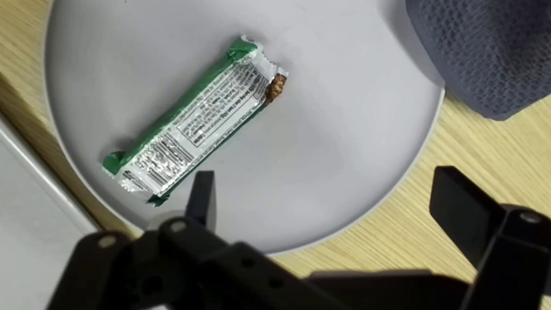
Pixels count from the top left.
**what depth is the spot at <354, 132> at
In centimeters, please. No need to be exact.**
30 centimeters

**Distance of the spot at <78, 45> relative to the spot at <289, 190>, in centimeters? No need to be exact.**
18 centimeters

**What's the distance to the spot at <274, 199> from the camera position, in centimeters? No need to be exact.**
31 centimeters

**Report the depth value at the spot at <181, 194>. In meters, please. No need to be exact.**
0.30 meters

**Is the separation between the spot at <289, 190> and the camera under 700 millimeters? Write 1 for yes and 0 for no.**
1

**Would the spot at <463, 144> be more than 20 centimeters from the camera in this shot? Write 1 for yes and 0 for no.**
1

